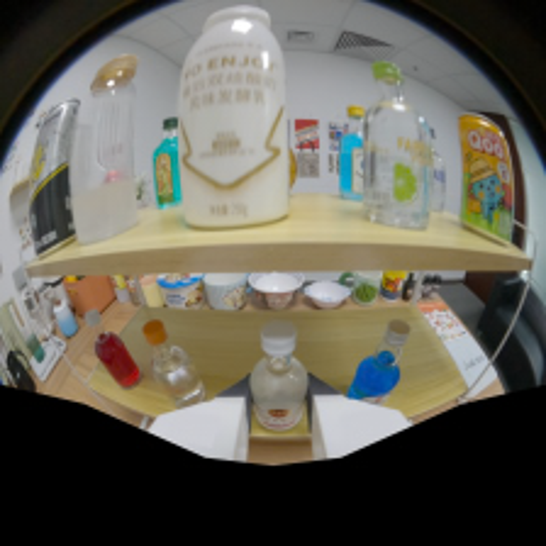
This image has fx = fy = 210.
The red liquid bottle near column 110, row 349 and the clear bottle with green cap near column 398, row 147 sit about 0.27 m from each other.
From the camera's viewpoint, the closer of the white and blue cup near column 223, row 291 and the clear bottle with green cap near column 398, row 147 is the clear bottle with green cap.
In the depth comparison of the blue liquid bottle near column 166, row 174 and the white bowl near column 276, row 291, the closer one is the blue liquid bottle.
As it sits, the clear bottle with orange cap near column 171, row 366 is 0.10 m tall.
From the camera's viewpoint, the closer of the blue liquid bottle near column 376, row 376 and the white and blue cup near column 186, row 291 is the blue liquid bottle.
